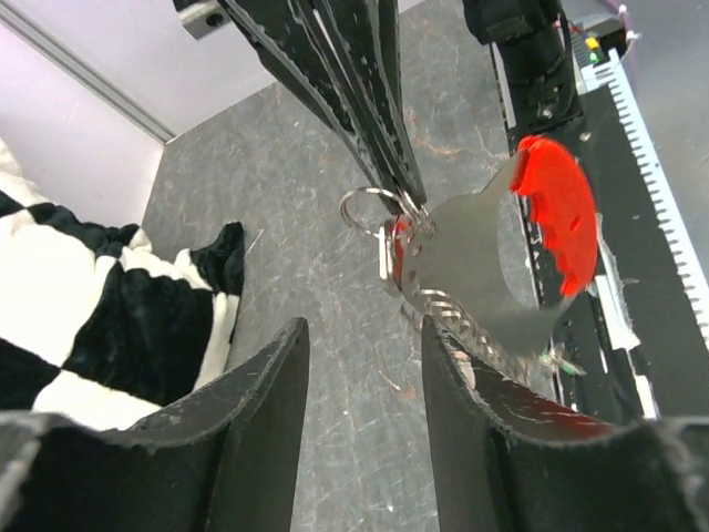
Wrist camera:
**How much distance separates the camera from the spot at pixel (678, 164) in meters? Reply in plain English.**
The spot at pixel (678, 164) sits about 0.424 m away.

**Find which of the spot at pixel (622, 57) and the spot at pixel (109, 251) lies farther from the camera. Reply in plain English.**
The spot at pixel (109, 251), I'd say.

**How much distance separates the camera from the spot at pixel (670, 204) in meters? Reply in plain English.**
It's roughly 0.413 m from the lens.

**Estimate how far from the lens the spot at pixel (92, 318) is. Give it in meters. Reply in plain English.**
The spot at pixel (92, 318) sits about 0.533 m away.

**Which one is deeper in the image, the spot at pixel (283, 178) or the spot at pixel (607, 249)? Reply in plain English.**
the spot at pixel (283, 178)

**Straight-line distance, the spot at pixel (678, 164) to the spot at pixel (622, 57) in meters? Reply in plain English.**
The distance is about 0.159 m.

